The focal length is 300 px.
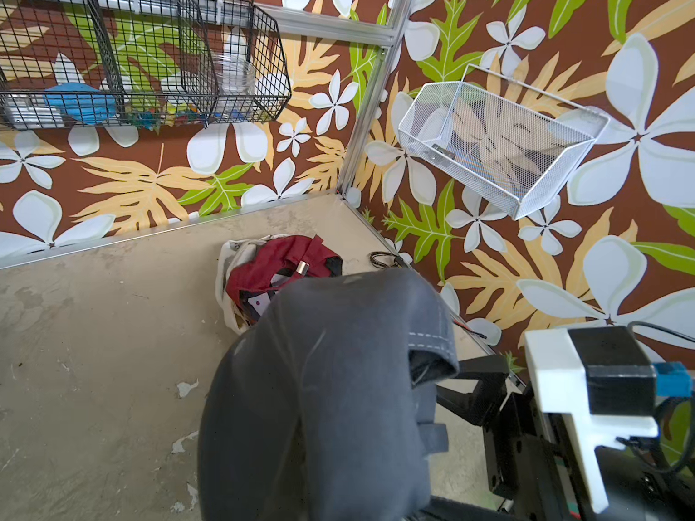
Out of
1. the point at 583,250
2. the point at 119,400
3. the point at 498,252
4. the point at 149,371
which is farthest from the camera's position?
the point at 498,252

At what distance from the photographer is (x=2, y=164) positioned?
411mm

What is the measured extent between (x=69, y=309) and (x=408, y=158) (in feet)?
2.484

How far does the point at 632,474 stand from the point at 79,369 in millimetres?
596

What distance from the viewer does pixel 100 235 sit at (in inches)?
22.78

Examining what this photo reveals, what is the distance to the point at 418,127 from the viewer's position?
2.319 ft

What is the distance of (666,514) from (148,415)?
0.507m

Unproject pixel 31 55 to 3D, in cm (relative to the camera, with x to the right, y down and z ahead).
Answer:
(-42.0, -25.4, 36.0)

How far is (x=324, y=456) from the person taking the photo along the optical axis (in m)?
0.071

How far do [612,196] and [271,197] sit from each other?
697 millimetres

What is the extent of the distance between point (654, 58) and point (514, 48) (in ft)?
0.615

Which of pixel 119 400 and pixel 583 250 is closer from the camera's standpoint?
pixel 119 400

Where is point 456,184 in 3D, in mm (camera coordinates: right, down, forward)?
(240, -160, 709)

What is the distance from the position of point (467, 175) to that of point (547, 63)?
0.672ft

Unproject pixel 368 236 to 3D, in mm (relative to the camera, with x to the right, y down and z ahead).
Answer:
(52, -62, 828)

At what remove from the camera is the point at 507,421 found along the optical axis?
252 millimetres

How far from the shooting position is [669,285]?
1.644ft

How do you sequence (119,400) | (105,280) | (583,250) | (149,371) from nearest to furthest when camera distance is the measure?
(119,400) < (149,371) < (105,280) < (583,250)

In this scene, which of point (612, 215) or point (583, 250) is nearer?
point (612, 215)

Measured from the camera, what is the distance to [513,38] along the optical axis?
55.5cm

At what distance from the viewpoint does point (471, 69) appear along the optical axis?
619mm

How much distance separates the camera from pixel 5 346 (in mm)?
393

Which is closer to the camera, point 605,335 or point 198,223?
point 605,335
